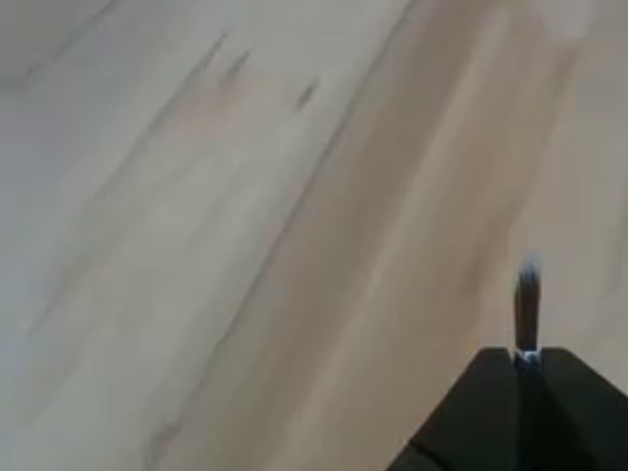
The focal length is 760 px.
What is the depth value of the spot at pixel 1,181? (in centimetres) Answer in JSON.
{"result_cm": 24.8}
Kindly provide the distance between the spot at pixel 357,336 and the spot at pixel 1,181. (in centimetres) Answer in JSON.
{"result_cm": 11.6}
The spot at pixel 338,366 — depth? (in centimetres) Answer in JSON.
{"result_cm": 24.7}
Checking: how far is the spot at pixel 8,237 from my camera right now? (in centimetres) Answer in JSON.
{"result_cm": 24.0}
